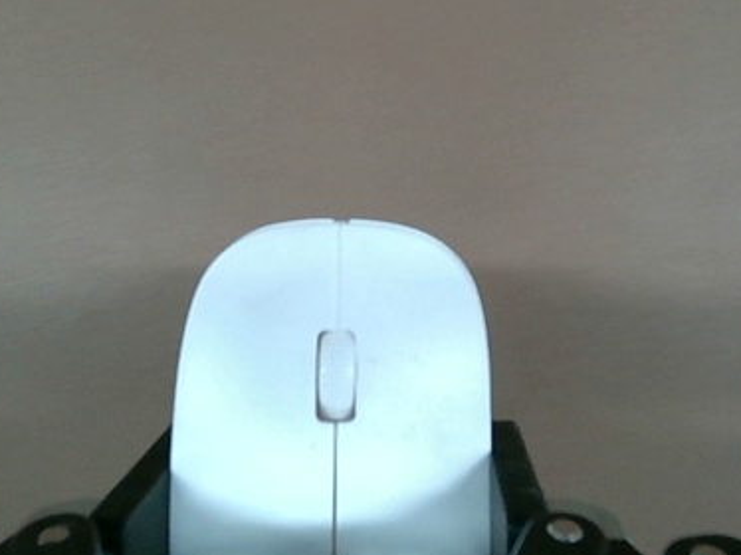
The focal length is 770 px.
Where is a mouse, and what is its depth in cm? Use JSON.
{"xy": [331, 524], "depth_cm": 12.5}
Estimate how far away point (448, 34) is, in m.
0.25
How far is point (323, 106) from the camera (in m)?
0.25
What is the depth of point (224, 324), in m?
0.13
